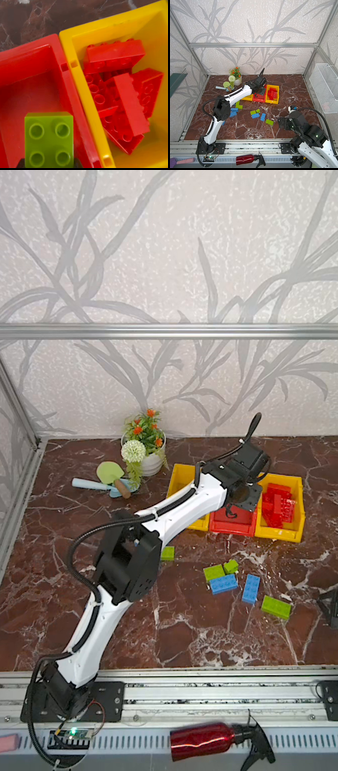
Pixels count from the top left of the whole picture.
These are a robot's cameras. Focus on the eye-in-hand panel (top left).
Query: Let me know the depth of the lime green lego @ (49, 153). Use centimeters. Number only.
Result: 7.6
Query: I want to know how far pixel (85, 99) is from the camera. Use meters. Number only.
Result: 0.126
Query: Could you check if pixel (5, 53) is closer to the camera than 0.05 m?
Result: No
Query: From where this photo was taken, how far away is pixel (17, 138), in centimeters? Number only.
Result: 16.8
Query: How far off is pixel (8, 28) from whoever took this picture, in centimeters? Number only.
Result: 19.7
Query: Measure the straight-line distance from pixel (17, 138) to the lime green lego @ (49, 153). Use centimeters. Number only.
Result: 12.3
